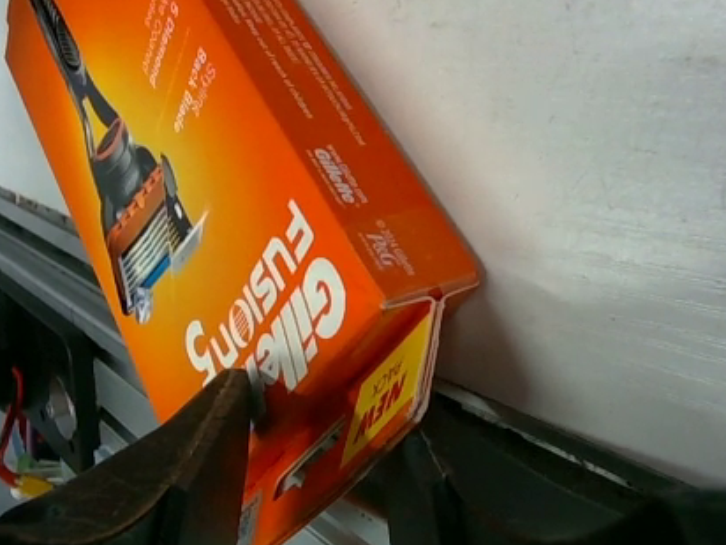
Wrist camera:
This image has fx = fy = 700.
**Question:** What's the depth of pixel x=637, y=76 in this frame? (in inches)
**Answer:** 4.0 in.

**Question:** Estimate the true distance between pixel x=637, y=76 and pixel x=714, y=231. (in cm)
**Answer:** 2.4 cm.

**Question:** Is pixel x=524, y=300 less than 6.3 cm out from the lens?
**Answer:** No.

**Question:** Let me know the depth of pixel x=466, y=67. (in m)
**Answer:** 0.122 m.

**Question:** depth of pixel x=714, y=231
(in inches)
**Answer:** 3.8 in.

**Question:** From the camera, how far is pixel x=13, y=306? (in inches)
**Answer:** 13.4 in.

